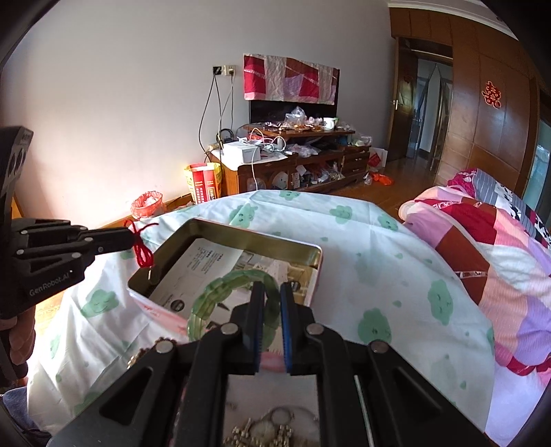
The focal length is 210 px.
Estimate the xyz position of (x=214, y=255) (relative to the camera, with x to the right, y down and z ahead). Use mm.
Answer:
(-79, 32, 300)

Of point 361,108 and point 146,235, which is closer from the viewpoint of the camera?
point 146,235

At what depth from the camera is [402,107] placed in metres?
2.28

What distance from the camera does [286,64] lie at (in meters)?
1.16

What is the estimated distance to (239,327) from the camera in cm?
8.0

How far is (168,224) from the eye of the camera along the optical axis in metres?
0.35

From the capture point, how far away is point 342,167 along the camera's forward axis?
1699 mm

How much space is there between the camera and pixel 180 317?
17.0cm

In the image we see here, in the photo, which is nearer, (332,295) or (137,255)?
(137,255)

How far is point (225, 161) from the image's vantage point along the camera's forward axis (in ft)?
4.19

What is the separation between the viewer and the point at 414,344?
0.577ft

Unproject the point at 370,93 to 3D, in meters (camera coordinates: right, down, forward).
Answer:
(1.208, -1.677, 1.886)

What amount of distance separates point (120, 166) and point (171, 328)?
1.43m

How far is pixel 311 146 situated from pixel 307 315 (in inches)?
65.67

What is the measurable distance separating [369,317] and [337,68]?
6.618 ft

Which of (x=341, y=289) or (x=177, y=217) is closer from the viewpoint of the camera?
(x=341, y=289)

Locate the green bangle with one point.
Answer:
[220,292]

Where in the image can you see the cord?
(141, 248)

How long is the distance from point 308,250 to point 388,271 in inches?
5.06
